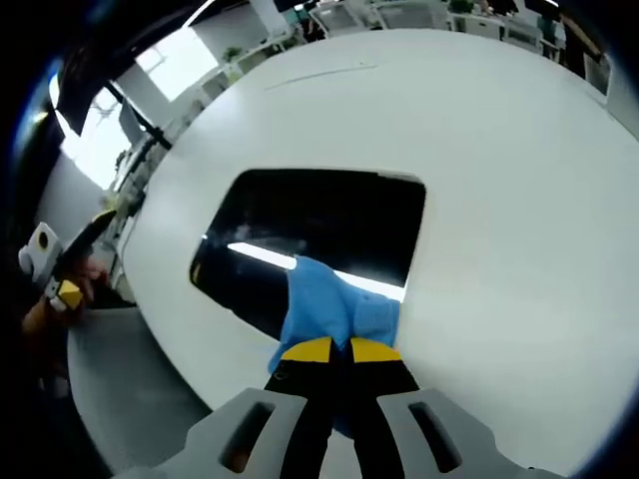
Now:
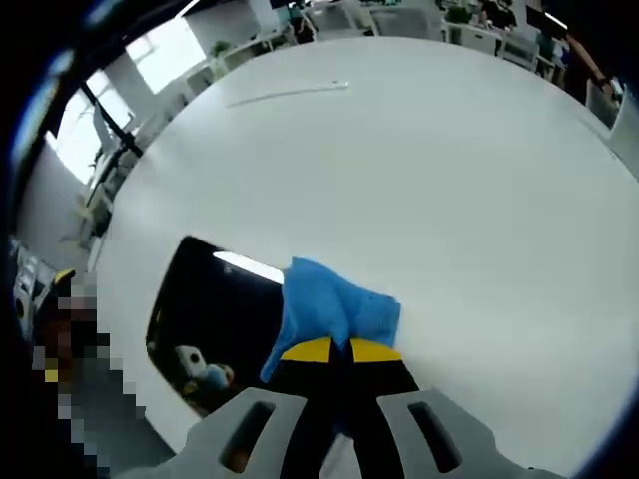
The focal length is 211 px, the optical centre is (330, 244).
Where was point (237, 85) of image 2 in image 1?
[259, 78]
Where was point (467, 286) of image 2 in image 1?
[484, 171]
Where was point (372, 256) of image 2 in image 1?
[406, 156]
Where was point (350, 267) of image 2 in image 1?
[391, 163]
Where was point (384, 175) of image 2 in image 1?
[405, 113]
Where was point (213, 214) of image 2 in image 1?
[262, 155]
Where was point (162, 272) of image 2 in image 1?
[208, 211]
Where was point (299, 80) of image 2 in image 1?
[319, 66]
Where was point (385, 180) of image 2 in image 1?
[406, 115]
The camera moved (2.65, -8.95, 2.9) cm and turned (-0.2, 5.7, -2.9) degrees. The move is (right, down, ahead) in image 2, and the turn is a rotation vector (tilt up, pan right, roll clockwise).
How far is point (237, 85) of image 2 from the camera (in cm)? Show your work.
In image 1: (259, 78)
Lens distortion: too large to triangulate
Depth: about 47.2 cm
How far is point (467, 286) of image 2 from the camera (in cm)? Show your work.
In image 1: (484, 171)
Lens distortion: too large to triangulate
Depth: about 12.8 cm
